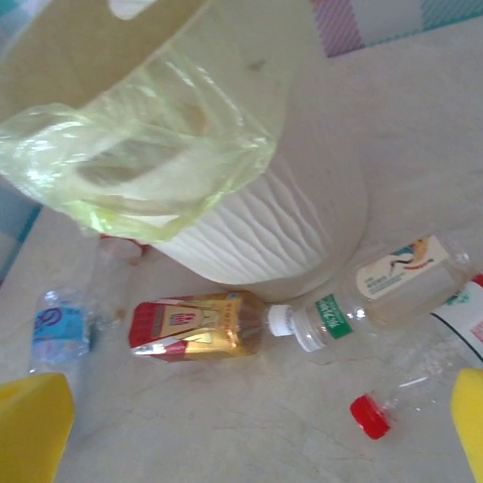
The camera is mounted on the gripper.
**Does the gripper have to shift right to be in line with the green label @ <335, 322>, which stays put? (yes/no)**
Yes.

**What's the vertical direction in the image for the gripper to retreat from the red cap @ <366, 413>?**
Up.

**Lateral alignment with the red cap @ <366, 413>: which direction should the gripper move?**
Right.

**Toward the red cap @ <366, 413> in the image: is the green label moved up or down?**
Down.

